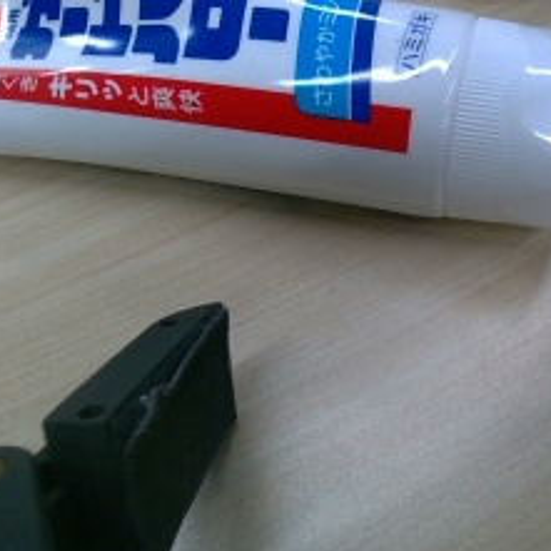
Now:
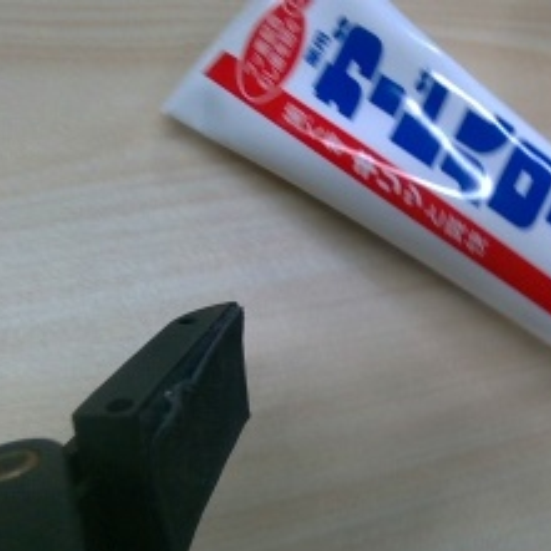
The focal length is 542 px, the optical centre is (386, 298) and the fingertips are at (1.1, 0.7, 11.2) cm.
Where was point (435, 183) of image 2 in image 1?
[129, 66]
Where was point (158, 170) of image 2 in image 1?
out of view
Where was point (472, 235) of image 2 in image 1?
[182, 94]
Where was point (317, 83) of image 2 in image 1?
[12, 47]
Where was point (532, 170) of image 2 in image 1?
[221, 4]
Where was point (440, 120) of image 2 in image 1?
[123, 13]
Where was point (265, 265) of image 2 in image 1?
[35, 251]
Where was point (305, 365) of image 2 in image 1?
[88, 336]
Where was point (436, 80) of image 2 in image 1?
out of view
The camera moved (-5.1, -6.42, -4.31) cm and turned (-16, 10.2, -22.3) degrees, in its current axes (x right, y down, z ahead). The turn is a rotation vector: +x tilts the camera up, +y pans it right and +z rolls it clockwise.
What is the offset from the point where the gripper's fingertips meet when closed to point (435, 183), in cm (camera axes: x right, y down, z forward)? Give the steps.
In image 1: (129, 66)
Lens distortion: small
Without the rotation = (129, 66) rotated by (16, -10.2, 22.3) degrees = (109, -321)
Disparity in y = -321 - 183 = -504 px
Pixels from centre = -321 - 298 = -619 px
Depth = (focal length · move down - pixels from centre · move ahead) / disparity = (542 · (-6.42) - (-619) · (-4.31)) / (-504) = (-3479.64 - 2667.89) / (-504) = -6147.53 / (-504) = 12.2 cm
Right of the camera = (x - centre x) · depth / focal length = (435 - 386) · 12.2 / 542 = 1.1 cm
Down from the camera = (y - centre y) · depth / focal length = (183 - 298) · 12.2 / 542 = -2.6 cm
From the fingertips = (right, down, depth) - fingertips = (1.1, -2.6, 12.2) - (1.1, 0.7, 11.2) = (0.0, -3.3, 1.0) cm
Between the fingers? no
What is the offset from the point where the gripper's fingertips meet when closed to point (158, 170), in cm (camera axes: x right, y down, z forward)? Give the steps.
In image 1: out of view, so can't triangulate
Depth ≈ 13.2 cm
Right of the camera = (x - centre x) · depth / focal length = (158 - 386) · 13.2 / 542 = -5.6 cm
Down from the camera = (y - centre y) · depth / focal length = (170 - 298) · 13.2 / 542 = -3.1 cm
From the fingertips = (right, down, depth) - fingertips = (-5.6, -3.1, 13.2) - (1.1, 0.7, 11.2) = (-6.7, -3.8, 2.0) cm
Between the fingers? no
